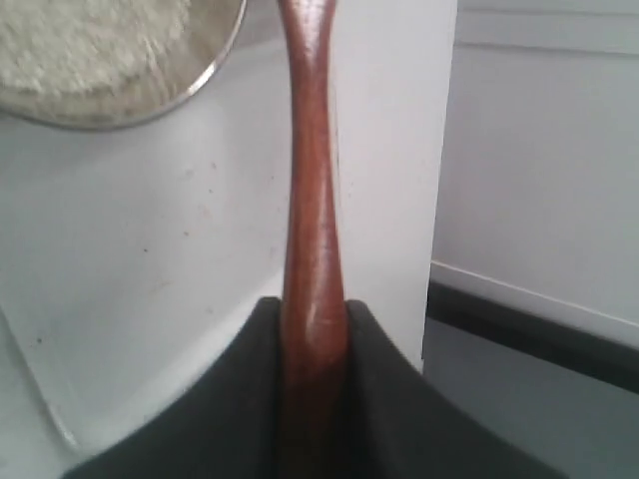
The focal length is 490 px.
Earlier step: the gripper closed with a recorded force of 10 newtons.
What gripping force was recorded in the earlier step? 10 newtons.
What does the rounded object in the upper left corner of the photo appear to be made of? Shiny metal, apparently.
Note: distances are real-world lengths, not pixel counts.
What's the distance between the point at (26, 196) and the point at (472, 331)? 113.1 centimetres.
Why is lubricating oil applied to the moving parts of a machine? Lubricating oil reduces friction and wear between parts that move against one another.
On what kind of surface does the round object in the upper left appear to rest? The round object appears to rest on a white surface marked with small dark specks.
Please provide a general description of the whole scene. A long, smooth, reddish-brown object extends vertically through the middle of the view, with a dark shape around its lower end. Behind it is a white surface with small dark specks, and part of a rounded, silvery object is visible in the upper left. The right side shows pale panels and a darker grey area.
